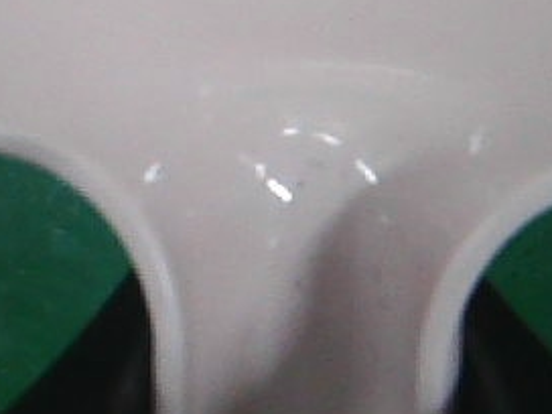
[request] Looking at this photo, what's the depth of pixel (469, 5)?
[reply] 0.133 meters
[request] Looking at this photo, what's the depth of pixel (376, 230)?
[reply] 0.104 meters
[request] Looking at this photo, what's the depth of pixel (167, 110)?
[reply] 0.115 meters
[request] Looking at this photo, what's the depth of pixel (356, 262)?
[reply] 0.115 meters
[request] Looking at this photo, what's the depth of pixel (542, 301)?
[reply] 0.199 meters
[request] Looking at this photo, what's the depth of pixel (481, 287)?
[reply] 0.106 meters
